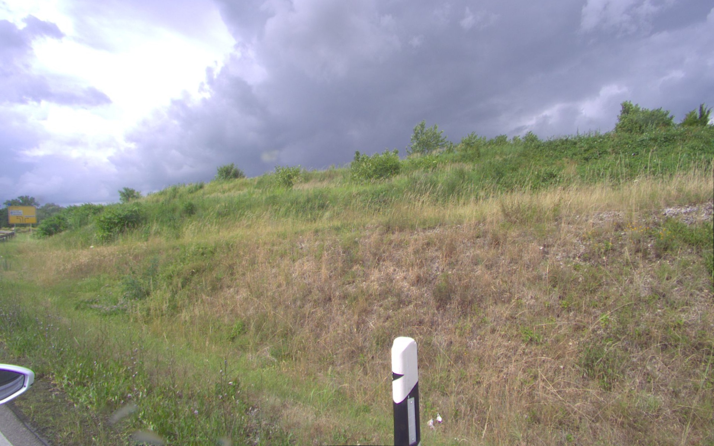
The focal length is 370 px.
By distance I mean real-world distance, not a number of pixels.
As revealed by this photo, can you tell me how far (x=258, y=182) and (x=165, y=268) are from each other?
2102 centimetres

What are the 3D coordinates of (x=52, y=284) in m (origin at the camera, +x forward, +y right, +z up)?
(11.55, -9.64, -1.66)

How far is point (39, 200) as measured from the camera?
7293 cm

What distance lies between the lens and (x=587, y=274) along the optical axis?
502 cm

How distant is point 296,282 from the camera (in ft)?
24.3

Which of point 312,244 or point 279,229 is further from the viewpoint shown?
point 279,229

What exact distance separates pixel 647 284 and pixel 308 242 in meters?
6.35

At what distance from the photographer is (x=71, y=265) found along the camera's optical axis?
12450 mm

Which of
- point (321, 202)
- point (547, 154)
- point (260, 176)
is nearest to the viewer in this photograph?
point (321, 202)

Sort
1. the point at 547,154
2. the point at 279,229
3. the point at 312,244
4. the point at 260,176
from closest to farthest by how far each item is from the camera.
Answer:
the point at 312,244 < the point at 279,229 < the point at 547,154 < the point at 260,176

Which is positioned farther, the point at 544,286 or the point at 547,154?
the point at 547,154

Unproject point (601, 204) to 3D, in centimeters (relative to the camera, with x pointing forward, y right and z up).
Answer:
(679, 453, 45)

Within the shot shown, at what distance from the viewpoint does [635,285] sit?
471 centimetres

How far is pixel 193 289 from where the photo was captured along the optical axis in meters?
8.70

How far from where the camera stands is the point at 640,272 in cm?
486

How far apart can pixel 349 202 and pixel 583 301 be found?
12.5 meters

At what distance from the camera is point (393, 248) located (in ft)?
23.9

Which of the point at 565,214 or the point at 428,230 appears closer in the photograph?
the point at 565,214

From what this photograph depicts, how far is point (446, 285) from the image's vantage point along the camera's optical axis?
560cm

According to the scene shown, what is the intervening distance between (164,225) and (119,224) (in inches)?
140

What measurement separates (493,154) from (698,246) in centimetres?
1693

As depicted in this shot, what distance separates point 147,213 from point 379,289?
76.4 feet

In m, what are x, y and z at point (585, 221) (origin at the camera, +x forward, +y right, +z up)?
(6.08, 3.80, 0.13)
